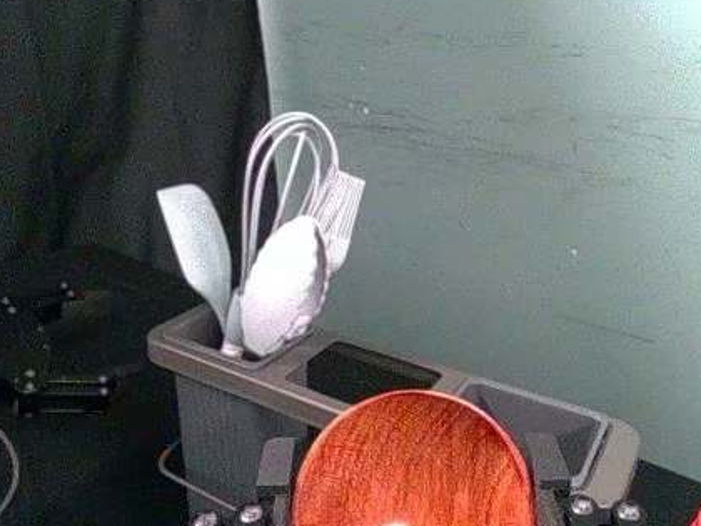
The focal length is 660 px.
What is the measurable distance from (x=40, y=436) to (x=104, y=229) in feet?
1.545

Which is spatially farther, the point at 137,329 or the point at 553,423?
the point at 137,329

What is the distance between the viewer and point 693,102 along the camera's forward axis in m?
0.660

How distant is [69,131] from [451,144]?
49.8 centimetres

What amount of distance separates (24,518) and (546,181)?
0.625m

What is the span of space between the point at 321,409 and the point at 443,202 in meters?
0.629

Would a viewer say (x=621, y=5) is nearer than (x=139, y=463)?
No

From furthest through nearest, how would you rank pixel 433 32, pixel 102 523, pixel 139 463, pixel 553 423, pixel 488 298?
pixel 488 298
pixel 433 32
pixel 139 463
pixel 102 523
pixel 553 423

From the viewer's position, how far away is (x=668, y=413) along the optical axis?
789mm

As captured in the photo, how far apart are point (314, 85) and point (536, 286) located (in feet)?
1.404

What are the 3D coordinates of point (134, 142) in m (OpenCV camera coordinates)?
(-0.304, -0.170, 0.920)

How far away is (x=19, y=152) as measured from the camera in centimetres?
81.4

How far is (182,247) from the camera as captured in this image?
0.347m

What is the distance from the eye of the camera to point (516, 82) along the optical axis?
2.520 feet

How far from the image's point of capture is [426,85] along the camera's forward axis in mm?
845

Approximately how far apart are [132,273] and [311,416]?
584mm

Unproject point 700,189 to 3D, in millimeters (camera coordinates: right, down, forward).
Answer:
(372, -78, 683)

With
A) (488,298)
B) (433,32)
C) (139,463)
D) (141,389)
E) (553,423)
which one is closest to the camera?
(553,423)

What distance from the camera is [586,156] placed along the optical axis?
74.6 centimetres

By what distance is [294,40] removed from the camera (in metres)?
0.955

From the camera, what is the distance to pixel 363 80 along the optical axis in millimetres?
902

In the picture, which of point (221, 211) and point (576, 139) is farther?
point (221, 211)

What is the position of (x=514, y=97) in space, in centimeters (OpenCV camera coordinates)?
(19.8, -19.9, 77.6)
